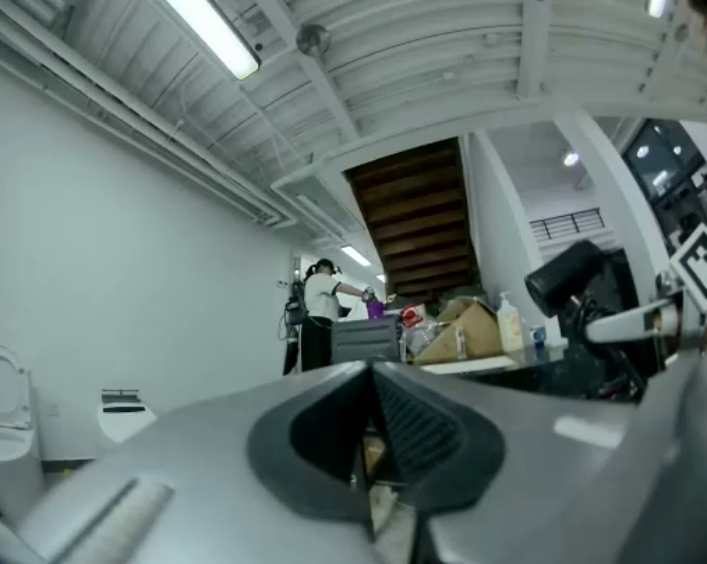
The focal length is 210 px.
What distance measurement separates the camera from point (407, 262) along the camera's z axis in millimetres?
2966

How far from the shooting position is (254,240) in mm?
2515

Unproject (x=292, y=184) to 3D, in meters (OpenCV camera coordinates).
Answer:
(-0.765, -1.182, 2.351)

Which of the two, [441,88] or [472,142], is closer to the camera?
[441,88]

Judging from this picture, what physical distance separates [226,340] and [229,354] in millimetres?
146

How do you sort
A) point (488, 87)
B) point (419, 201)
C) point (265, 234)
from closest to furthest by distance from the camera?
point (488, 87)
point (419, 201)
point (265, 234)

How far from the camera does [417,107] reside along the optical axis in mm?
1513

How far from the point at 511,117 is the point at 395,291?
2.80 m

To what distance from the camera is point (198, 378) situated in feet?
5.31

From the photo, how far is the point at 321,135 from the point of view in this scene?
177.5 cm

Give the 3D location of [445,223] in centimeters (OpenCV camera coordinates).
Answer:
(113.7, -71.3, 237.4)

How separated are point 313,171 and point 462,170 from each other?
1.57 meters

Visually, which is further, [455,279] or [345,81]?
[455,279]

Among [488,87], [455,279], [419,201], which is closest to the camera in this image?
[488,87]

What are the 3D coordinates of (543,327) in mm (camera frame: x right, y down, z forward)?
(960, 263, 838)

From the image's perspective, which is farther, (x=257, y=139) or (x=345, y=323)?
(x=257, y=139)

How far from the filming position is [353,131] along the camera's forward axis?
156.0 centimetres

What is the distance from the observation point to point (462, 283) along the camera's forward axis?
10.149 ft

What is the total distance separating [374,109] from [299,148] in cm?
86.7

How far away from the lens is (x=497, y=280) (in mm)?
2012

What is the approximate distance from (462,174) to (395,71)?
4.028 ft

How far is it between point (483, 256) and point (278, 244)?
9.310 feet

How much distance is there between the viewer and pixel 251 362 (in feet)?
7.26
